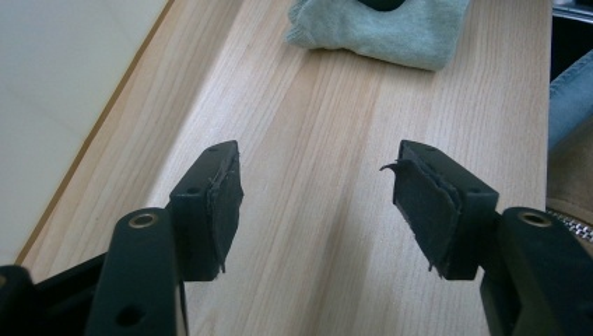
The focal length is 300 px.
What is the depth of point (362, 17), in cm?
16.1
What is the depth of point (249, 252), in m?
0.134
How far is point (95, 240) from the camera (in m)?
0.139
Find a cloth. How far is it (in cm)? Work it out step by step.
Position in the image: (406, 37)
Opposite edges: (287, 35), (458, 35)
Size in the image = 458 - 287 = 171 px
True size ≈ 9.0 cm
Depth = focal length × true size / size in the image = 300 × 9.0 / 171 = 15.8 cm
